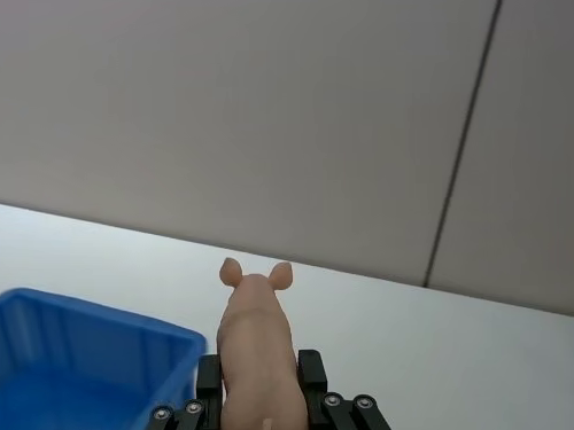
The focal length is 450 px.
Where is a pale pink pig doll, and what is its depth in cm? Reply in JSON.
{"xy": [265, 413], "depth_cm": 13.9}
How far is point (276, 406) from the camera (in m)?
0.141
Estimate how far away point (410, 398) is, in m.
0.383
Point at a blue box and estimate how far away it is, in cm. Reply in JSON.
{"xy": [15, 415], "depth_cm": 33.9}
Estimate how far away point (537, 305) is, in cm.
51.1
